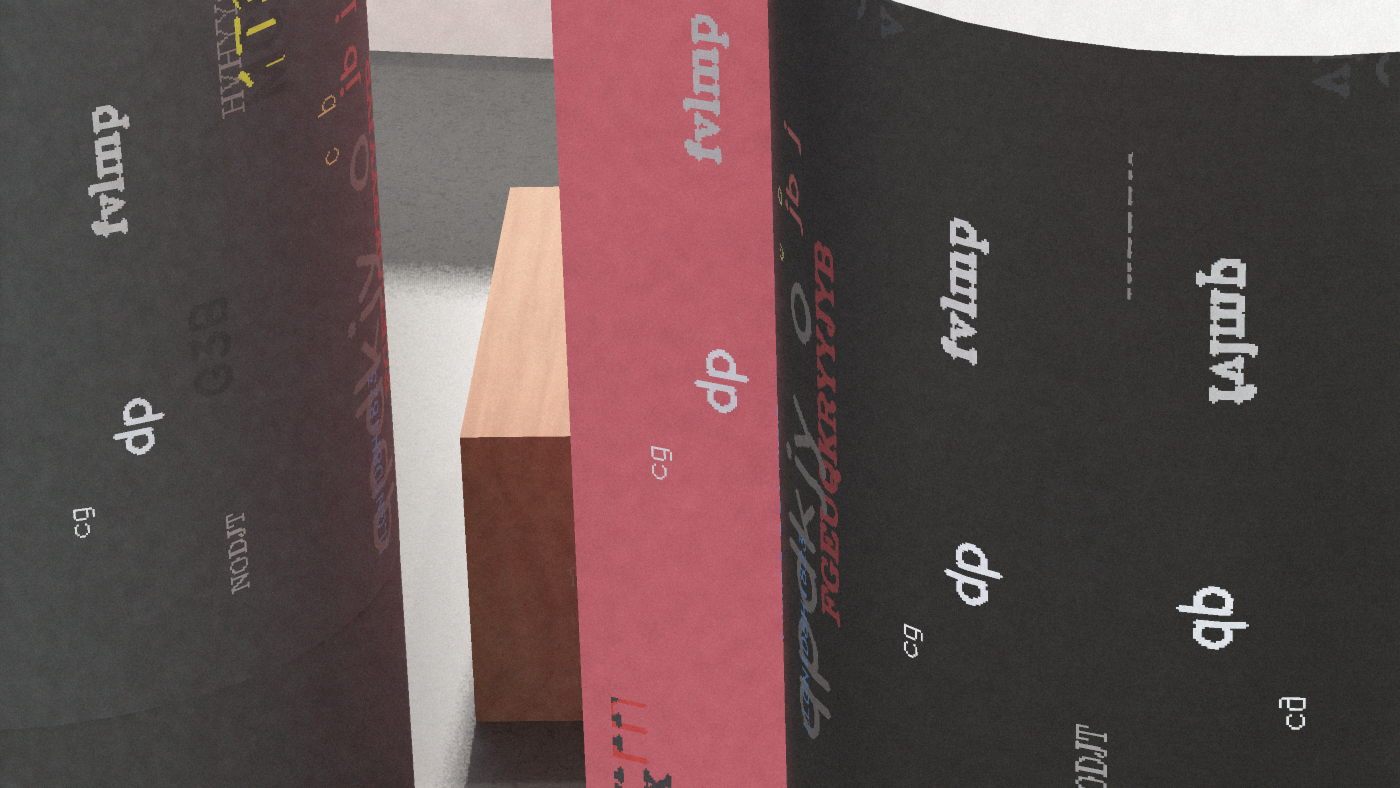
Operator: Tell me the distance between the camera and the spot at pixel [221, 175]. Tell me briefly.
Robot: Maybe 19.4 inches.
Operator: Give me the range from the camera to the spot at pixel [300, 391]. Tell me briefly.
Robot: 20.1 inches from the camera.
Operator: is the camera less than 40 inches away from the spot at pixel [12, 349]
Robot: yes
Operator: Taking the spot at pixel [589, 546] as the reference, how far behind it is the spot at pixel [410, 637] in depth? Tell me briefly.
Robot: About 3.8 inches further away.
